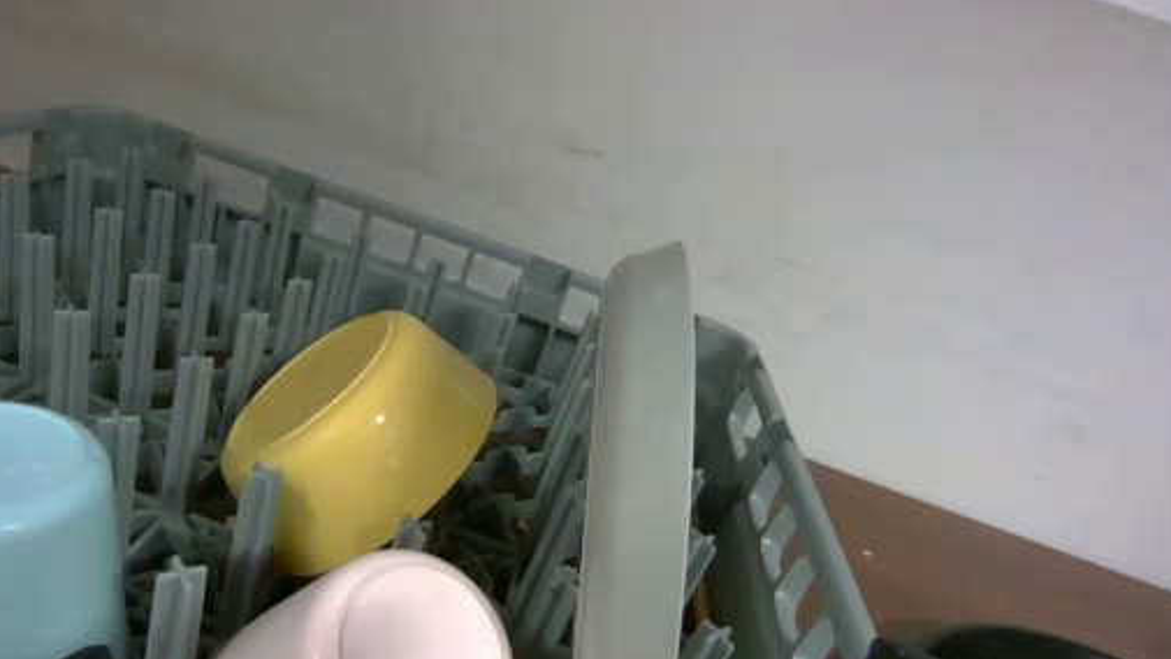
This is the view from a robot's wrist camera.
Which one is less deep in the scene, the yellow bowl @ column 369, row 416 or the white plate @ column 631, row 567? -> The white plate
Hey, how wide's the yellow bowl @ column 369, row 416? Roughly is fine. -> 0.09 meters
